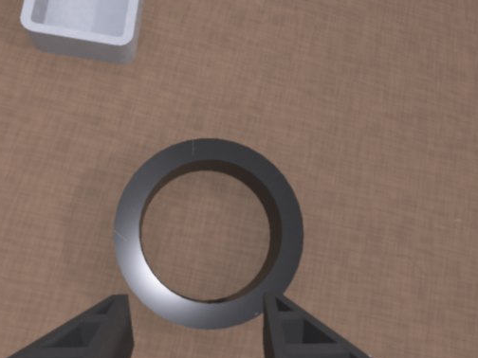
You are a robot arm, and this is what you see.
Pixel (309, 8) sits 27 centimeters from the camera.
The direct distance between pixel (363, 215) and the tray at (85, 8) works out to 22 centimeters.
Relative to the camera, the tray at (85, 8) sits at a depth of 23 centimeters.
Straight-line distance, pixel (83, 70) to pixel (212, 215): 12 centimeters.
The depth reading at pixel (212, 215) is 22 centimeters.
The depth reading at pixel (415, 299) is 23 centimeters.
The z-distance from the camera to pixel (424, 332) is 23 centimeters.
